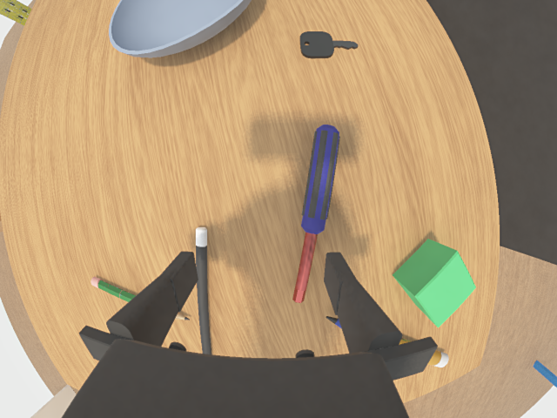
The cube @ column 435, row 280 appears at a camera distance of 109 millimetres.
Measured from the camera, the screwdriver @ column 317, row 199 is 134 millimetres away.
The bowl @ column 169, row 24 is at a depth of 140 millimetres.
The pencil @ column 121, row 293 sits 161 millimetres from the camera.
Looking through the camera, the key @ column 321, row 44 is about 135 millimetres away.
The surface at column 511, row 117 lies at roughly 280 millimetres from the camera.
